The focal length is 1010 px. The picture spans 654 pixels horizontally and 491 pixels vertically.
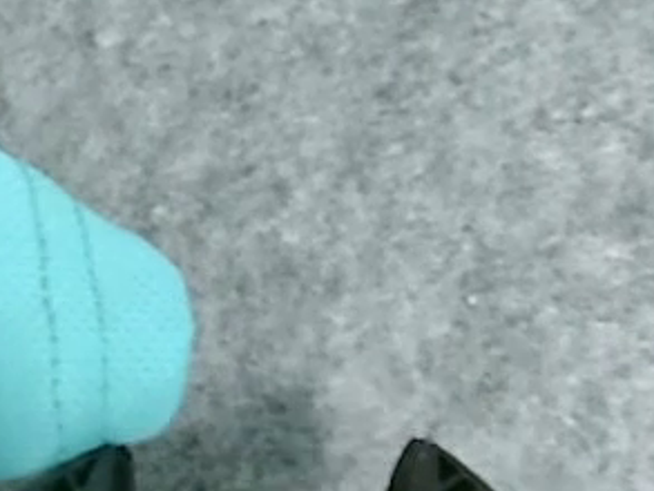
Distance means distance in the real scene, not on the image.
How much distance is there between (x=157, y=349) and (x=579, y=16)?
75mm

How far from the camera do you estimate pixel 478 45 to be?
14.7 centimetres

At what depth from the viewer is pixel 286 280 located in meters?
0.144

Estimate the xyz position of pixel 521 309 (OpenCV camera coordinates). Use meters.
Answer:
(0.027, 0.009, 0.144)

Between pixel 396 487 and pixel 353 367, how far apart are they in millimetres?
28

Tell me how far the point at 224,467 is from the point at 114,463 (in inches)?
1.03

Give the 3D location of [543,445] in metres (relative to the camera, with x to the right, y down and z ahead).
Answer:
(0.030, 0.028, 0.143)

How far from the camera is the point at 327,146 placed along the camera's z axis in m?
0.146

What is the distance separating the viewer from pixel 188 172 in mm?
145

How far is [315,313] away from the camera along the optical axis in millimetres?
144

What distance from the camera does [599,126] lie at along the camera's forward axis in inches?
5.75

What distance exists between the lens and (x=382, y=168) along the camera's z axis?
0.146 metres

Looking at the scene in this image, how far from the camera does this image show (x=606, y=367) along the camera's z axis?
144 millimetres

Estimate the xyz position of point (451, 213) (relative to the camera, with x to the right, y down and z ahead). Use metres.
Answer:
(0.017, -0.004, 0.145)

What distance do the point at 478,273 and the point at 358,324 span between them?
18 millimetres

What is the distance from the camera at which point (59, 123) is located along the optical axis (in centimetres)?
14.5

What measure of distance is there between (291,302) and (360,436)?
0.84 inches
